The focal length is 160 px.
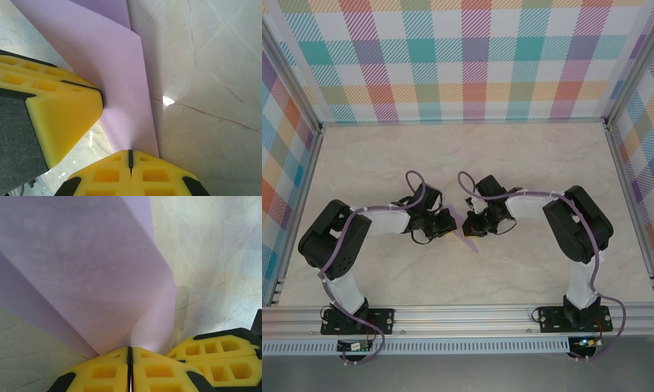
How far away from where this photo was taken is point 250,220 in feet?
0.480

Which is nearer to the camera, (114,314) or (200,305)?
(114,314)

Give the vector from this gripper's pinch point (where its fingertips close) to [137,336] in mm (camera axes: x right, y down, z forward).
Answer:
(4, -11, 1)

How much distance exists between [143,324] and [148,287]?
0.074ft

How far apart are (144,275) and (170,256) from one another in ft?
0.071

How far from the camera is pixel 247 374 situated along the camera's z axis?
0.293ft

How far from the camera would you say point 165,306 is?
10.3 cm

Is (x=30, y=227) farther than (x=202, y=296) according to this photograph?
No

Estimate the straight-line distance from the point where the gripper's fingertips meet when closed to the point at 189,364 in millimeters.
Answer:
40

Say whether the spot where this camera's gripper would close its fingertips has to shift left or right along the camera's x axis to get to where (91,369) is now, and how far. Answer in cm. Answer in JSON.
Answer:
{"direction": "left", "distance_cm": 1.6}

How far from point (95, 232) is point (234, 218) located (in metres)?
0.123

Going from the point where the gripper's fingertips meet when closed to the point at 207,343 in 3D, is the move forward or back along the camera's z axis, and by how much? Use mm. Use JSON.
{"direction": "forward", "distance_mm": 20}

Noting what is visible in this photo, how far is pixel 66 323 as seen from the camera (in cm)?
6.5

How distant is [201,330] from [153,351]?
0.067 m

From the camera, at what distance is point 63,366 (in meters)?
0.070

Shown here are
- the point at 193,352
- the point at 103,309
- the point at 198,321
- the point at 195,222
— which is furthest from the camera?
the point at 198,321

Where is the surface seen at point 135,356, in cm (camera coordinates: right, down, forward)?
(0.3, 2.9, 7.6)

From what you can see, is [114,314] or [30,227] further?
[114,314]

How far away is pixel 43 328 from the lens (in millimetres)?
60

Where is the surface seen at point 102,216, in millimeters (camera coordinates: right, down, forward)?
(-10, -30, 61)

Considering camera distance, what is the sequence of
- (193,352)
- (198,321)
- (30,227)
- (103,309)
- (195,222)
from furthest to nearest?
(198,321), (193,352), (195,222), (103,309), (30,227)

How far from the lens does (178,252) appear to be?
0.096 m

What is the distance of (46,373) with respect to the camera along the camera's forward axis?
0.066 m

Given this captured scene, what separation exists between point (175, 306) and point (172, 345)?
35mm

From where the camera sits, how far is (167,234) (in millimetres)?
85

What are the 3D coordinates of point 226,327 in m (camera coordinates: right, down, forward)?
(0.120, 0.041, 0.196)

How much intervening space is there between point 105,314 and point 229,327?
0.194 meters
